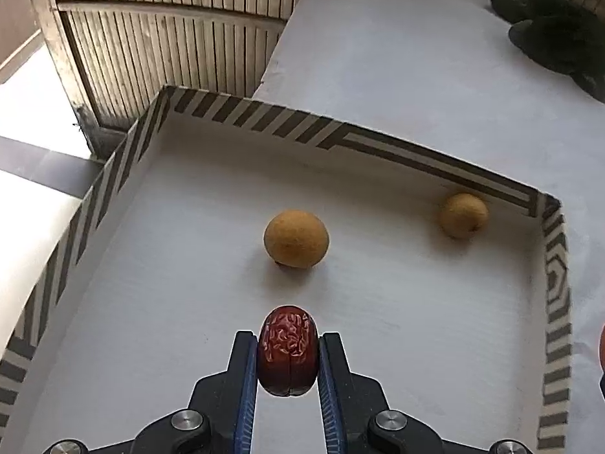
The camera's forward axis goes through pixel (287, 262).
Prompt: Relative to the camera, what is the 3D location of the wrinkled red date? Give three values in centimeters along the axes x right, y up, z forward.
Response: (0.1, -2.7, 11.3)

